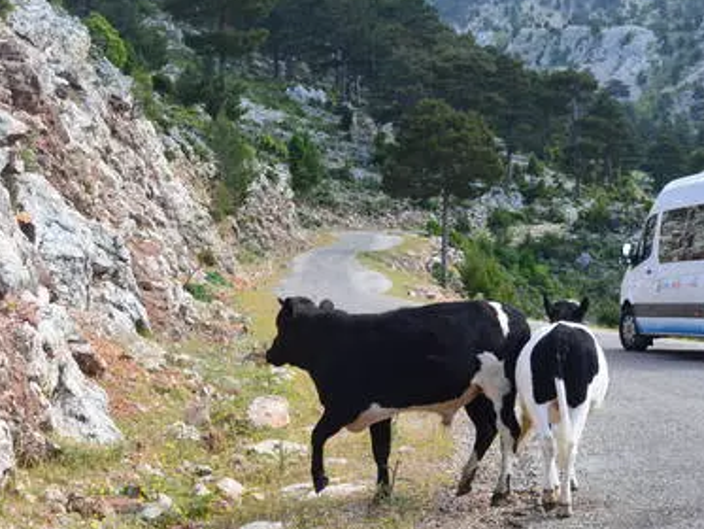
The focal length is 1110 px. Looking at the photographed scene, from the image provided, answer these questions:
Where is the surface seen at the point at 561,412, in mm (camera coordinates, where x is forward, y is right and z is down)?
(8643, 1625, 1151)

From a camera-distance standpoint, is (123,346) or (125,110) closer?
(123,346)

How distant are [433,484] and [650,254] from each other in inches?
563

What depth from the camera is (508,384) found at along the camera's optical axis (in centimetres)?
959

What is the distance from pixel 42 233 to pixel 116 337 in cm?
196

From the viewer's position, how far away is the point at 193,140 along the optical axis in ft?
187

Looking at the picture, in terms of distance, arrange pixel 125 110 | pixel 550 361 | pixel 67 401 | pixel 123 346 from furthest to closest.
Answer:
pixel 125 110 > pixel 123 346 > pixel 67 401 > pixel 550 361

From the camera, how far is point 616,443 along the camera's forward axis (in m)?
12.2

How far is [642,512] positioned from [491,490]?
1.71 m

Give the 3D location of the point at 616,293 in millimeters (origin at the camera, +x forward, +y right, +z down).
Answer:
(69154, 16340, 1820)

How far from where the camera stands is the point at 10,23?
112ft

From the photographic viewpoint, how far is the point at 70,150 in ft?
76.9

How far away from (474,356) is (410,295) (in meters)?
31.7

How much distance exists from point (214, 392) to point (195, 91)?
6058cm

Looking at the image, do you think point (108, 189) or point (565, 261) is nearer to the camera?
point (108, 189)

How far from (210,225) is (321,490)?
3299cm

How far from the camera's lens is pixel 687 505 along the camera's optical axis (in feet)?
29.2

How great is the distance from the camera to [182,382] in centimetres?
1523

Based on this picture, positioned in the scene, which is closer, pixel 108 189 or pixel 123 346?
pixel 123 346

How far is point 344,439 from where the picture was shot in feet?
43.8

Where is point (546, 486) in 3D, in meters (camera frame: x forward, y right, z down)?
(8.85, 1.55, 1.77)

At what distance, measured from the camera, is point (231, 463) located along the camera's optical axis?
38.5 ft

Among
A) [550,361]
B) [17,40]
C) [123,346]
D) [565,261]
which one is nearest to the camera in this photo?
[550,361]
